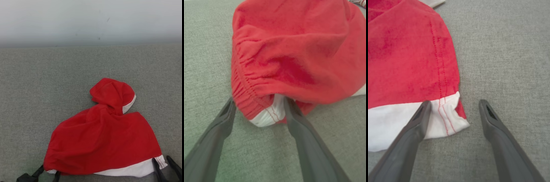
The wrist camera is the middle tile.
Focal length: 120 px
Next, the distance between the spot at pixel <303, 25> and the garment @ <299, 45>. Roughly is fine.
From the spot at pixel <303, 25> to the garment @ <299, 45> it is 6 centimeters.
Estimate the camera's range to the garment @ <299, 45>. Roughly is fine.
The z-distance from the camera to the garment @ <299, 45> is 9 centimeters.
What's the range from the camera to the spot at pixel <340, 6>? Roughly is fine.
The distance between the lens and the spot at pixel <340, 6> is 14 centimeters.
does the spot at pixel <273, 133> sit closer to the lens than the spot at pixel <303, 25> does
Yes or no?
Yes
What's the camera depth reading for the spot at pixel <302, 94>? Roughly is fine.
The distance from the camera to the spot at pixel <302, 94> is 9 centimeters.
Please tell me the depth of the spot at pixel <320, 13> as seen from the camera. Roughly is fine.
Relative to the camera, the spot at pixel <320, 13> sits at a depth of 13 centimeters.
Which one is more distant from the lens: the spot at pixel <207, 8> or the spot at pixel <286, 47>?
Of the spot at pixel <207, 8> and the spot at pixel <286, 47>, the camera is farther from the spot at pixel <207, 8>.
